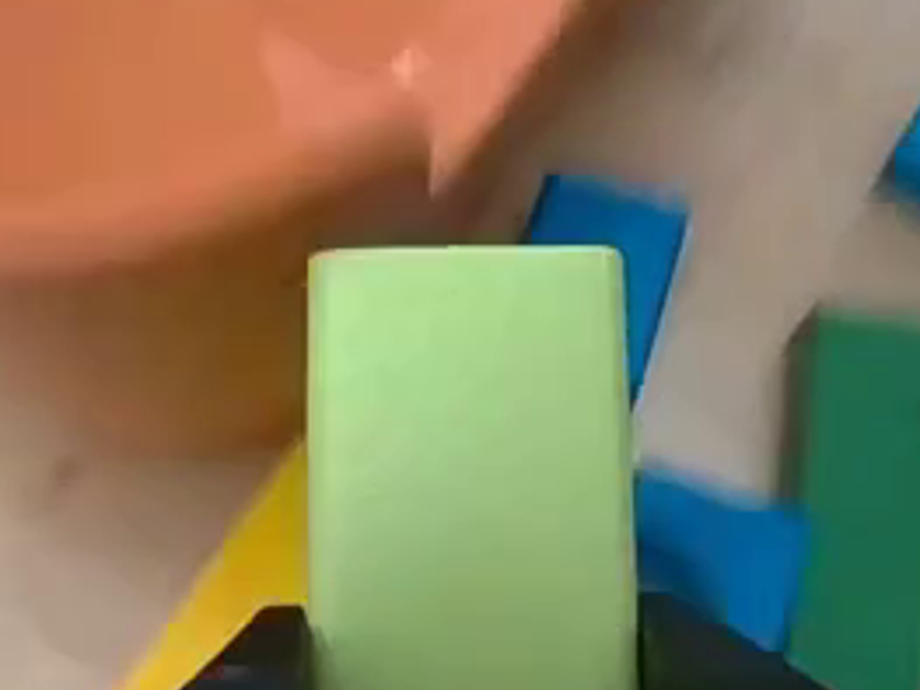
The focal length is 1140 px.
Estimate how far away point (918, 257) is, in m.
0.229
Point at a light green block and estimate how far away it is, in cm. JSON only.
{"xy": [470, 597], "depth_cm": 9.8}
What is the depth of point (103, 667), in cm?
21.2
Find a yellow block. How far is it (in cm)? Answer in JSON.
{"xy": [253, 576], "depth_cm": 20.3}
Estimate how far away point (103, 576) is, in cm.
21.7
